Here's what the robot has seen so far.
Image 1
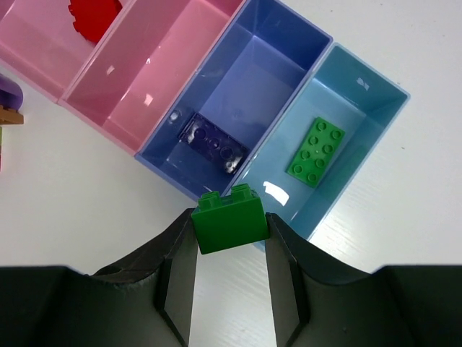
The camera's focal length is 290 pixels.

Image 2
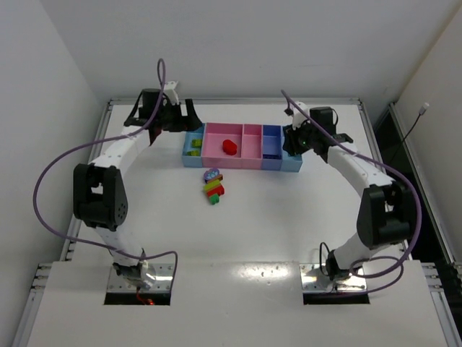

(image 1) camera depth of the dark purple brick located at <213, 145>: 28 cm
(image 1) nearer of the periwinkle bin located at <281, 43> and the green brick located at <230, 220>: the green brick
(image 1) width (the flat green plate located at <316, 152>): 3 cm
